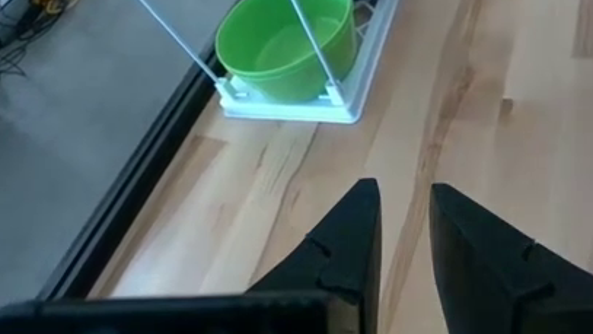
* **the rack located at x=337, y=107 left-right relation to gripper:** Left.
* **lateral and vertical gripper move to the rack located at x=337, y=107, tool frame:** 1.3in to the left; 2.6in down.
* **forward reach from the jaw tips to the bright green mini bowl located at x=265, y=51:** 13.5in.
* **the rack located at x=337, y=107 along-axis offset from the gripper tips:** 10.4in.
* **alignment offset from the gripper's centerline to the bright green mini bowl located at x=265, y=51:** 4.2in to the left; 1.4in down.
